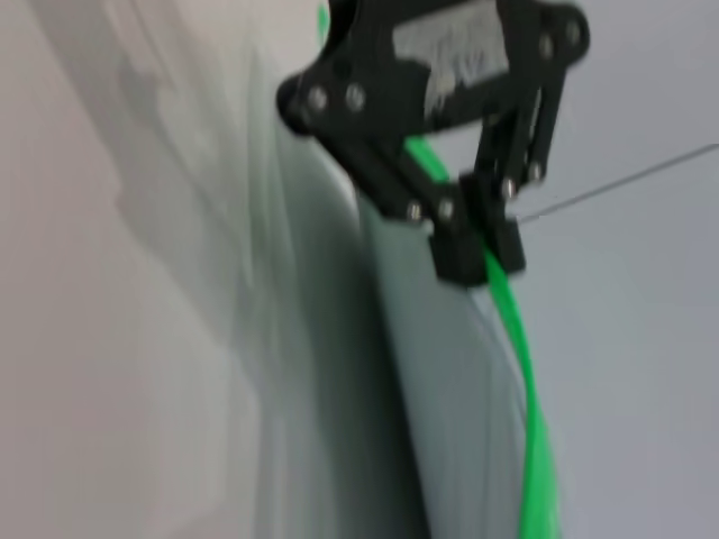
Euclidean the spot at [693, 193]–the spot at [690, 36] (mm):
121
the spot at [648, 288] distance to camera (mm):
527
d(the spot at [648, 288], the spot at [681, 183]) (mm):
83
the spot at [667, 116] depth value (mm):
528
